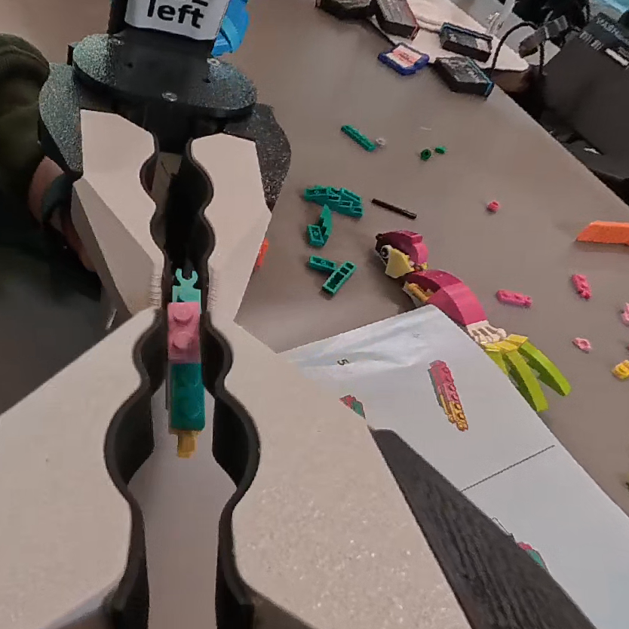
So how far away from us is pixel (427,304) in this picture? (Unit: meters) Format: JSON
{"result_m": 0.371}
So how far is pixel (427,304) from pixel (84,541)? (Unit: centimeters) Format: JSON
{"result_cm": 31.4}
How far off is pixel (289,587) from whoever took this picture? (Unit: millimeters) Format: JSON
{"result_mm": 69}
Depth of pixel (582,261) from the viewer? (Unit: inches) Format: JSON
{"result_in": 19.2}
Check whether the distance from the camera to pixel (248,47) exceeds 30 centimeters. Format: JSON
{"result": true}
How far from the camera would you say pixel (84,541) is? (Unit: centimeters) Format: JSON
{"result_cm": 7.0}
